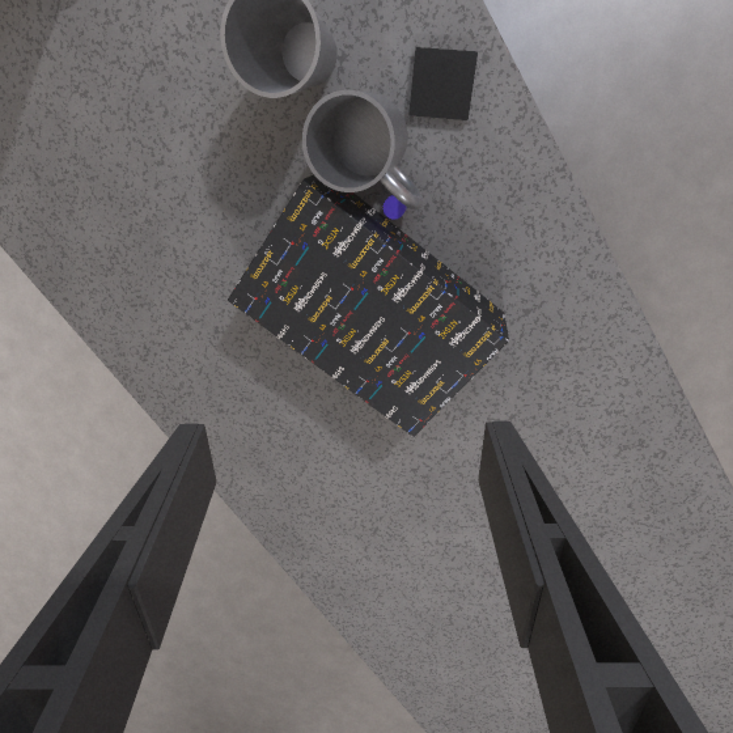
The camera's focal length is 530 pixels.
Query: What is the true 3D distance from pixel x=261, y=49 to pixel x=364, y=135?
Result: 0.100 m
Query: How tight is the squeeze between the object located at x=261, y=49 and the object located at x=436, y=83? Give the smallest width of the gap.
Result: 0.061 m
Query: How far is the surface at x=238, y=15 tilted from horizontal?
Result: 84°
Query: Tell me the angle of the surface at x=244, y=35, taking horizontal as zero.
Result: 84°
